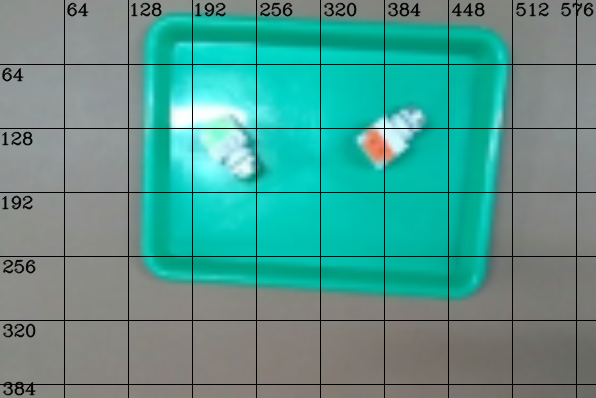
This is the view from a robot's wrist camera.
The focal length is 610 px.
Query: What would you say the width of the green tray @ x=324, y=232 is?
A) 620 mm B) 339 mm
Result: B)
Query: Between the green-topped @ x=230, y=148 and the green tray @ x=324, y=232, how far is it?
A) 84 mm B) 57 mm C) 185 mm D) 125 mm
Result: D)
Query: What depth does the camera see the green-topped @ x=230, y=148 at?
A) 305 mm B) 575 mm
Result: B)
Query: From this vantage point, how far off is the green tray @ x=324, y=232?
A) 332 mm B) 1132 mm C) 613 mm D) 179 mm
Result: C)
